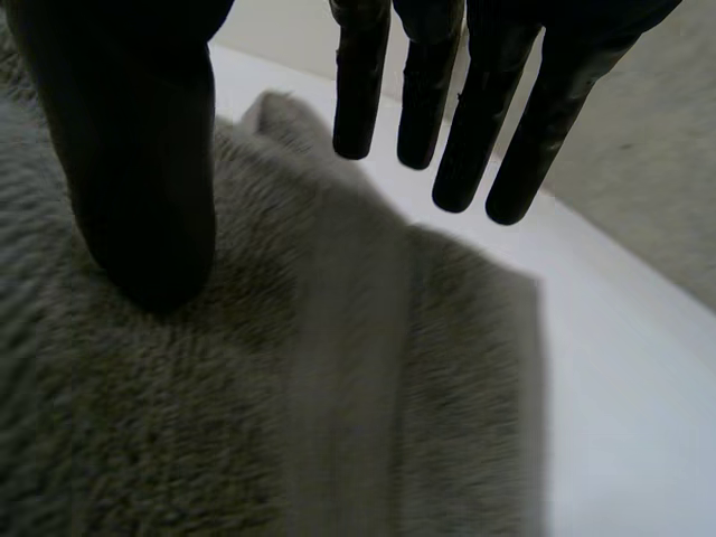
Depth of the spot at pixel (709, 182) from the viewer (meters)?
Its depth is about 0.471 m.
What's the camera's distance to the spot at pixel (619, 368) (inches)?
I'd say 11.9 in.
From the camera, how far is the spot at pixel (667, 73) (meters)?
That's 0.507 m.
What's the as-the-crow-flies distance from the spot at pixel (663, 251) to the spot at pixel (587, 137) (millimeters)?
The distance is about 178 mm.
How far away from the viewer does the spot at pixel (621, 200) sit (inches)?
21.4 in, roughly.
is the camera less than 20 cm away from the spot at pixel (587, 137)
No.
